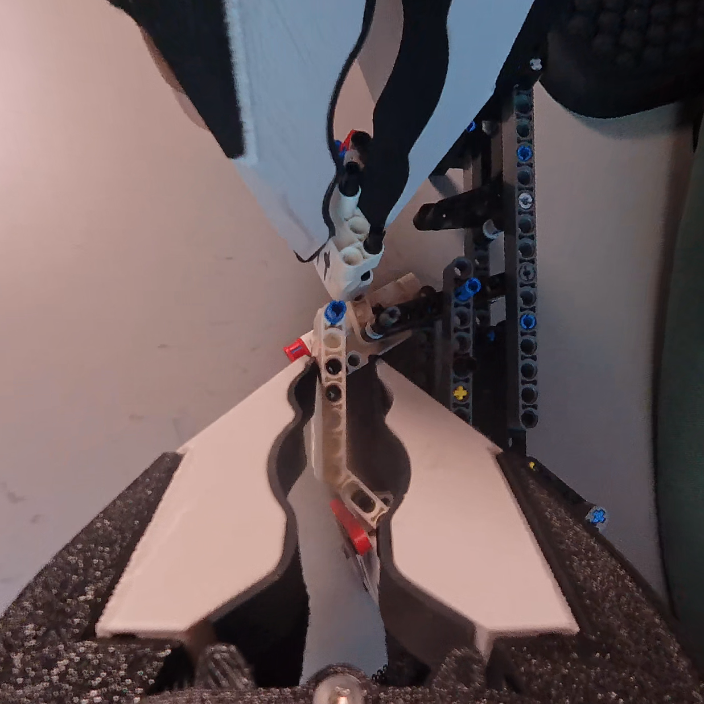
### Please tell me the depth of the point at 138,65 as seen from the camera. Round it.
20 centimetres

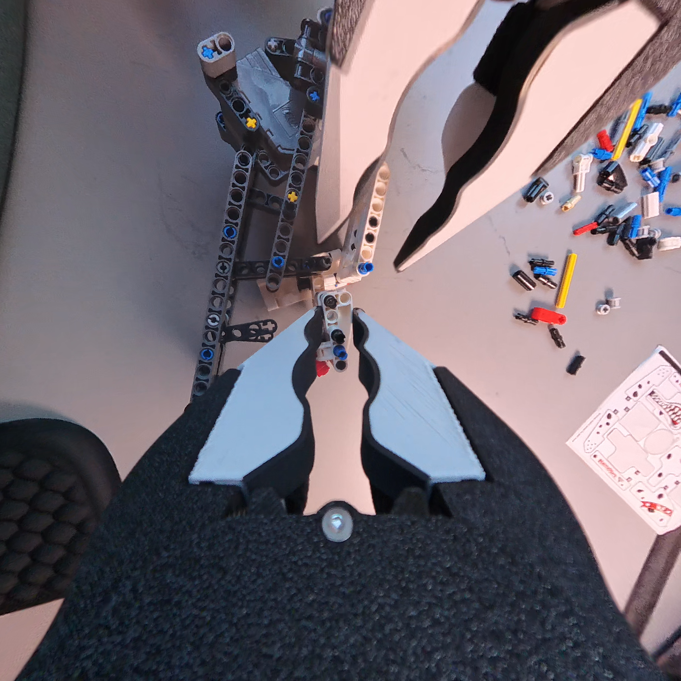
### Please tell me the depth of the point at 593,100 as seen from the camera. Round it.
9 centimetres

